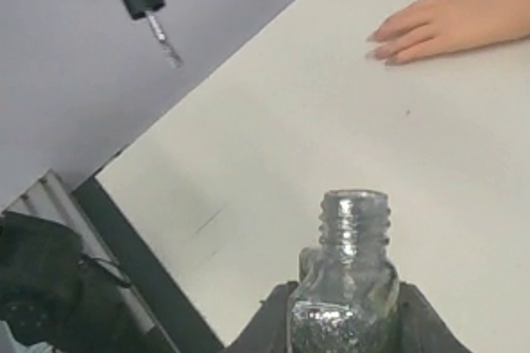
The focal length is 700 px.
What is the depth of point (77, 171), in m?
0.899
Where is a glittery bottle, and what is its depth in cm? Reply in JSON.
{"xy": [342, 307], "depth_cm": 10.9}
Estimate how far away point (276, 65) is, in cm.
81.4
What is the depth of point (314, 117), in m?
0.727
